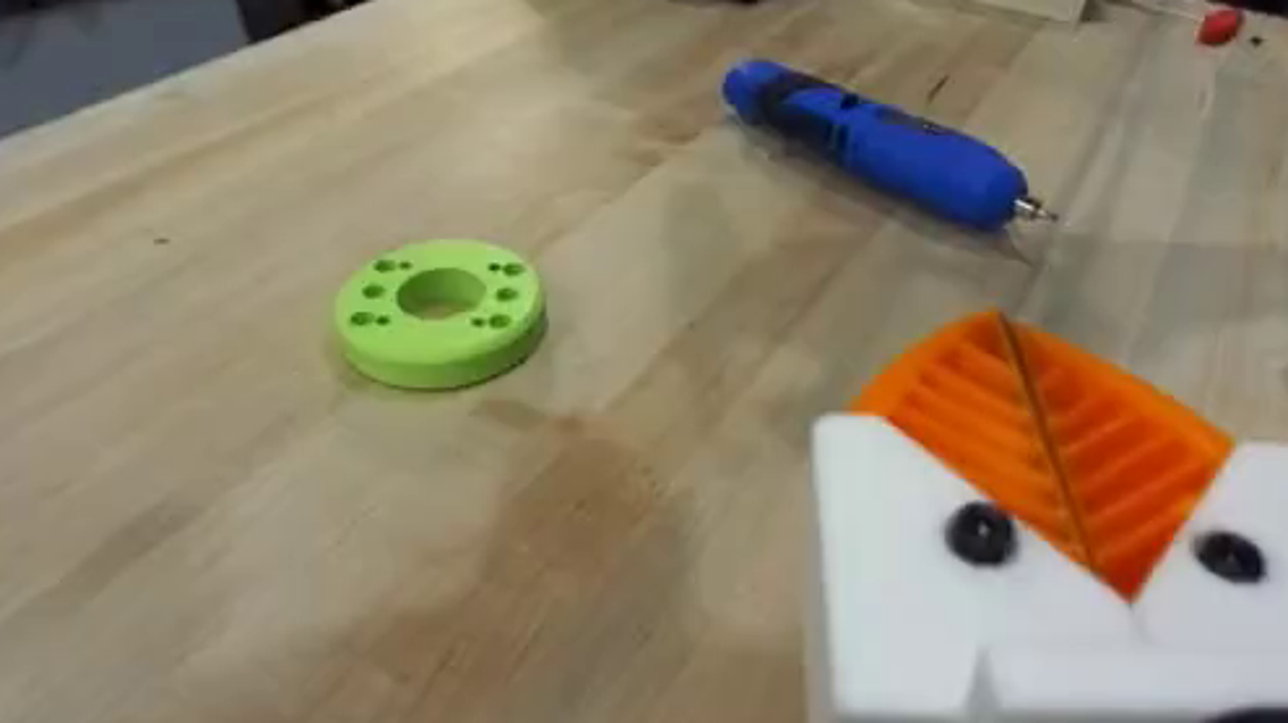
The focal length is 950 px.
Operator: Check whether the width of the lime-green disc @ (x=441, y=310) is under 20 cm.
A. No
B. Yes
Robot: B.
